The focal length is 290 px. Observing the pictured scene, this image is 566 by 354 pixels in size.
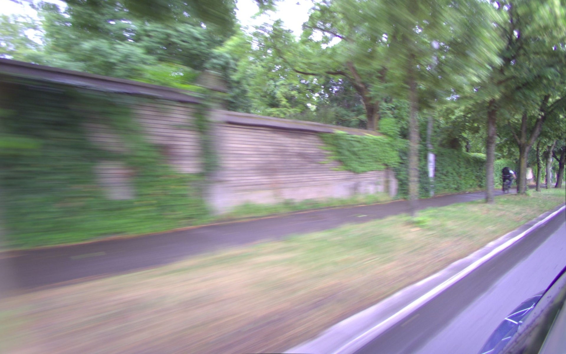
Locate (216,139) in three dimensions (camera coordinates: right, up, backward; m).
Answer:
(-1.39, 0.72, -6.51)

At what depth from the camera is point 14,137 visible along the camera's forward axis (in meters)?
4.31

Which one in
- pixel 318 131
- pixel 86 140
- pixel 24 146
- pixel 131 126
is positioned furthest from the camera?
pixel 318 131

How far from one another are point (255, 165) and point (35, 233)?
454 cm

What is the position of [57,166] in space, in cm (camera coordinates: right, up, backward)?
(-355, 12, -468)

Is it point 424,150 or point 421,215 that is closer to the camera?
point 421,215

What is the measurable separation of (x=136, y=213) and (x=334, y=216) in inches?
183

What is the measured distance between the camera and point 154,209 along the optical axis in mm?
5565

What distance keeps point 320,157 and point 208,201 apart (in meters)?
4.29

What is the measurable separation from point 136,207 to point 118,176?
660 mm

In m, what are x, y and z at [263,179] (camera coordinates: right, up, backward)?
(-0.42, -0.14, -7.74)

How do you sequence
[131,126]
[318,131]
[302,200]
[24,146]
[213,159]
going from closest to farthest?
[24,146], [131,126], [213,159], [302,200], [318,131]

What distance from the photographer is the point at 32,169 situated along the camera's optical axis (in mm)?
4376

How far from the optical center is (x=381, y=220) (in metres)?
7.09

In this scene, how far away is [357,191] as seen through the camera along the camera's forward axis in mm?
10526

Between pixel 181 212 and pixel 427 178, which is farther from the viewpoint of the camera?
pixel 427 178

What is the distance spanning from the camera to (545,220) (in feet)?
29.1

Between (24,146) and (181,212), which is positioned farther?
(181,212)

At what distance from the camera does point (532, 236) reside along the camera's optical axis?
274 inches

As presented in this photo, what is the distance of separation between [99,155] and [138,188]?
831 mm

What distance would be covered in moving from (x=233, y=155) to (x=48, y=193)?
3.65 metres

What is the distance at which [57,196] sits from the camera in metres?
4.54

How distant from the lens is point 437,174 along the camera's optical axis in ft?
52.2
